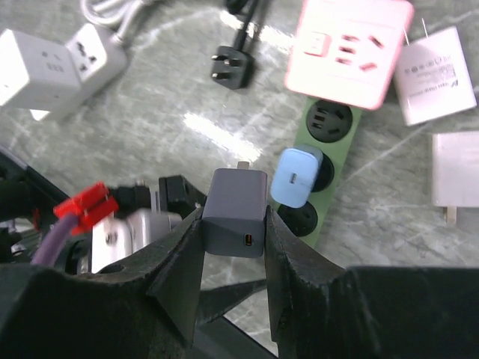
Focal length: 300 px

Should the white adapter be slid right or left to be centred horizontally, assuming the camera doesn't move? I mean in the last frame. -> Left
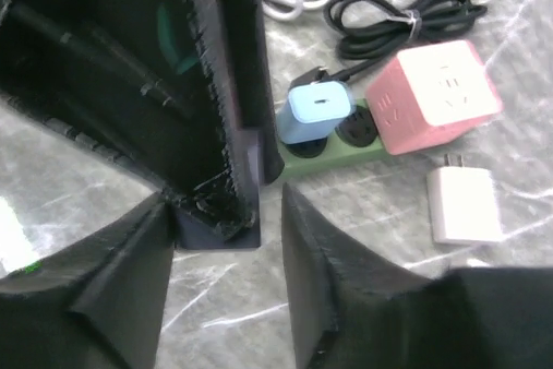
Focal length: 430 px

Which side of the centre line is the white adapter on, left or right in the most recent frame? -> Right
